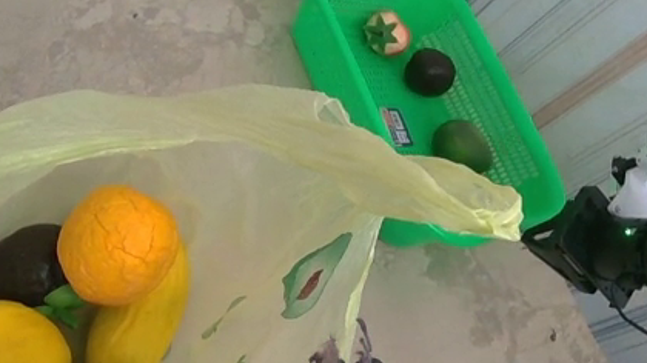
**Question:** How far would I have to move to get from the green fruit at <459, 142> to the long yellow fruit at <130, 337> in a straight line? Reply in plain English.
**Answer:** The direct distance between the green fruit at <459, 142> and the long yellow fruit at <130, 337> works out to 456 mm.

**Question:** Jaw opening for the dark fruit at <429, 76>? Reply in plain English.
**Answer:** A grasp on the dark fruit at <429, 76> requires a jaw opening of about 62 mm.

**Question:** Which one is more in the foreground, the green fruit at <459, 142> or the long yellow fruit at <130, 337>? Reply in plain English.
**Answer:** Between the green fruit at <459, 142> and the long yellow fruit at <130, 337>, the one that comes first in depth is the long yellow fruit.

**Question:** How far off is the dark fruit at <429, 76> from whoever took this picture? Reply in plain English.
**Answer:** From where the picture was taken, the dark fruit at <429, 76> is about 752 mm away.

